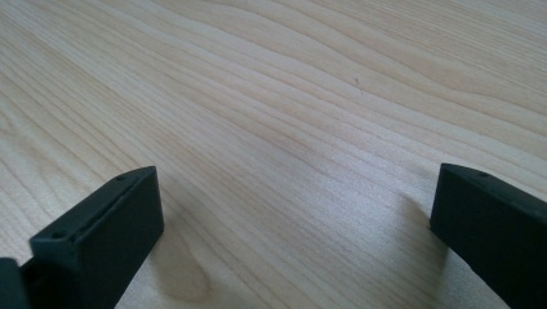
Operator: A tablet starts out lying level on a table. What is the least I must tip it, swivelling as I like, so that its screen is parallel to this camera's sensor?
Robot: Approx. 27°
